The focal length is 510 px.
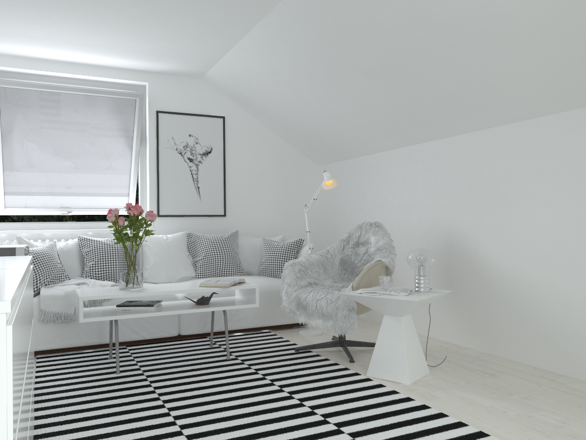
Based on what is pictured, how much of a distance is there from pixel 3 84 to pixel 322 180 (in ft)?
10.8

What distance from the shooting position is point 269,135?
5670 millimetres

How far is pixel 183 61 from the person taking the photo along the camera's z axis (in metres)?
4.77

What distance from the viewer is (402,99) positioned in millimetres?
3862

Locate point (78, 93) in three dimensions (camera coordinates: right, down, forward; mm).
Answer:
(-1992, -1178, 4717)

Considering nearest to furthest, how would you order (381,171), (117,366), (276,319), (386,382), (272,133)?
(386,382) < (117,366) < (276,319) < (381,171) < (272,133)

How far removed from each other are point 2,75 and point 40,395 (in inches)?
125

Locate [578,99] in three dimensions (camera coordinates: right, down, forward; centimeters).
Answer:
(167, -71, 297)

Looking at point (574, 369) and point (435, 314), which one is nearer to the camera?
point (574, 369)

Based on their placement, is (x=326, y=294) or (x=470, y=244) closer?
(x=326, y=294)

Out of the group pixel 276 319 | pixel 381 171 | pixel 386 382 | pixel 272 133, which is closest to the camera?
pixel 386 382

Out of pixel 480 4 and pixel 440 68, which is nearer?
pixel 480 4

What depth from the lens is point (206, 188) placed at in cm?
534

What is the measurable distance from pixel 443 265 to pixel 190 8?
2734mm

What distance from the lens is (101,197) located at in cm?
533

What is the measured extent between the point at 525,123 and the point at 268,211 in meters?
2.97

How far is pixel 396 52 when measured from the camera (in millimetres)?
3395

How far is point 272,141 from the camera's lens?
18.7 ft

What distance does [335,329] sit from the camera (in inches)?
136

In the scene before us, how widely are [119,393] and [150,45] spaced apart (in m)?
2.88

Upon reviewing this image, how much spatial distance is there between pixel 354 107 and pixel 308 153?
1.49 metres

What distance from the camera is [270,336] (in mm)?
4319

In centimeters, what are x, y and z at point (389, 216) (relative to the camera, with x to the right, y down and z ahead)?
(90, -3, 472)
